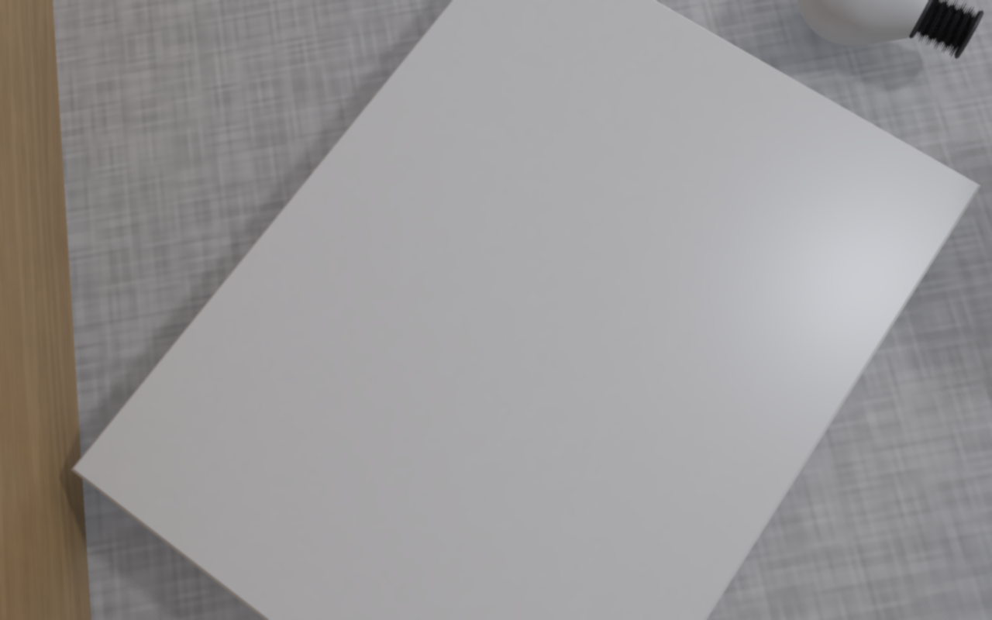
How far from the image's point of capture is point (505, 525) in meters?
0.316

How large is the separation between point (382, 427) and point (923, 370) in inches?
6.54

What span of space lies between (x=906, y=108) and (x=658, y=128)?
9.0 centimetres

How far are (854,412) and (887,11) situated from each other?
0.126 m

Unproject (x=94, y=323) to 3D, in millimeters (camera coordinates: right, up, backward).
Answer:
(-129, -4, -366)

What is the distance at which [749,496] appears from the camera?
315 millimetres

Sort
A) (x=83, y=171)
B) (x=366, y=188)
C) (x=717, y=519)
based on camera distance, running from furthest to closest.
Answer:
(x=83, y=171), (x=366, y=188), (x=717, y=519)

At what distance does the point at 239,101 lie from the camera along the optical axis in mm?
388

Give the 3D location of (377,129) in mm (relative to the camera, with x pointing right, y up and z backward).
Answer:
(-37, 56, -355)

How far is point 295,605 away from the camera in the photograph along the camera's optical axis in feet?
1.022

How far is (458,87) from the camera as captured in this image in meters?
0.358

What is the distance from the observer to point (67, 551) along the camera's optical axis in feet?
1.079

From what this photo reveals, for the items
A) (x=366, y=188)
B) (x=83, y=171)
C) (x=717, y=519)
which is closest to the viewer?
(x=717, y=519)

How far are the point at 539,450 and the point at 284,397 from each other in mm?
75

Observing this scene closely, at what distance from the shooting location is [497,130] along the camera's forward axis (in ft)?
1.158

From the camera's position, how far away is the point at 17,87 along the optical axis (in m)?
0.355

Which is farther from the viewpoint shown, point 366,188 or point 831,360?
point 366,188

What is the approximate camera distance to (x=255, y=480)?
0.323 m

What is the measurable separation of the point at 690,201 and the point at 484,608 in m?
0.134

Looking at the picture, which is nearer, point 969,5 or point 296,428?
point 296,428

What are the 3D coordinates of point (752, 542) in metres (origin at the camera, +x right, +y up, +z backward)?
(0.071, -0.064, -0.312)

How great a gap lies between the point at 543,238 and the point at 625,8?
0.273ft
